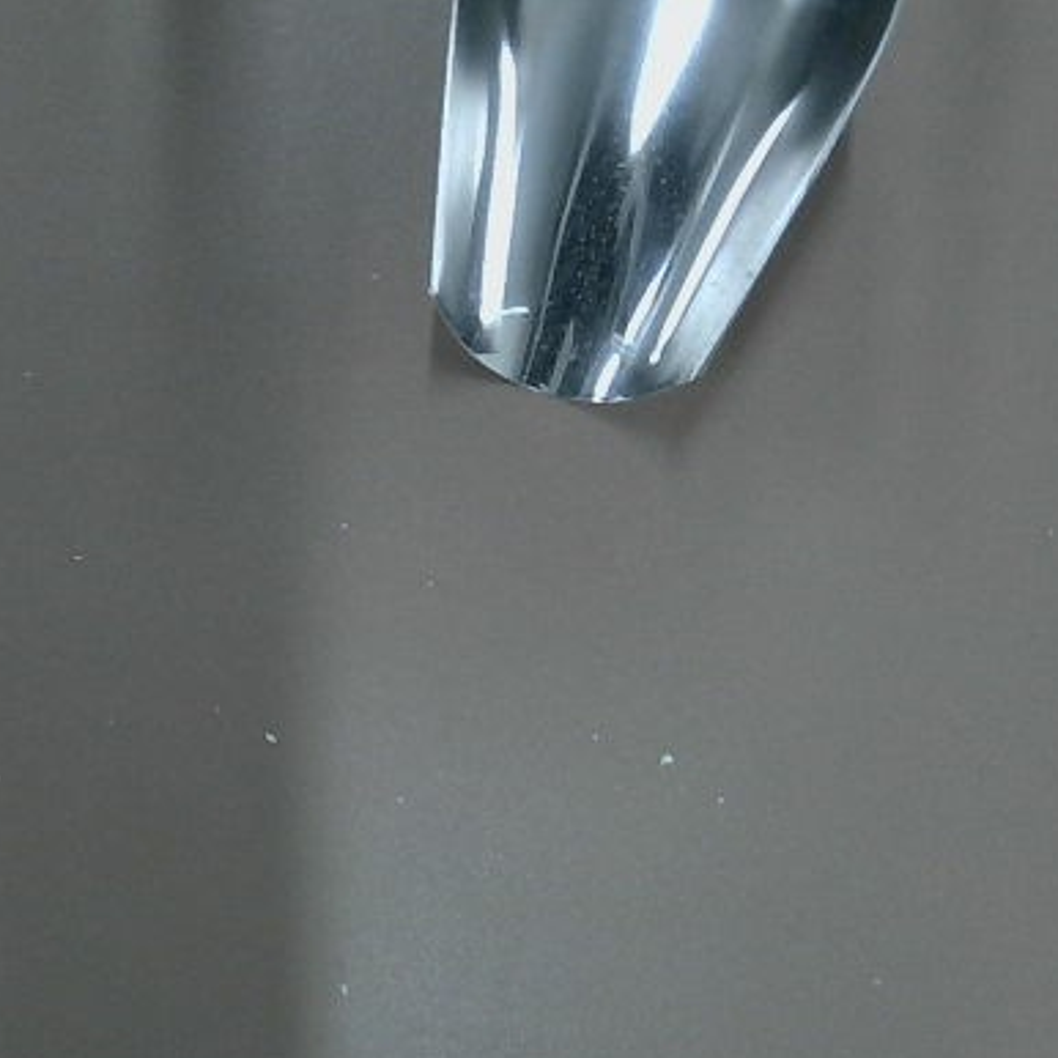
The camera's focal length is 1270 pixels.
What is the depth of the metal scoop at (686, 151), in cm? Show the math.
Physical size: about 8.8 cm
Edge pixels: (439, 133), (824, 162)
Size in the image = sqrt((824 - 439)^2 + (162 - 133)^2) = 386 px
Distance = focal length * physical size / size in the image = 1270 * 8.8 / 386 = 29.0 cm
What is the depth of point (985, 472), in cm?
32.1
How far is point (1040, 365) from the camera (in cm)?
31.9
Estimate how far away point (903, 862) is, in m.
0.328
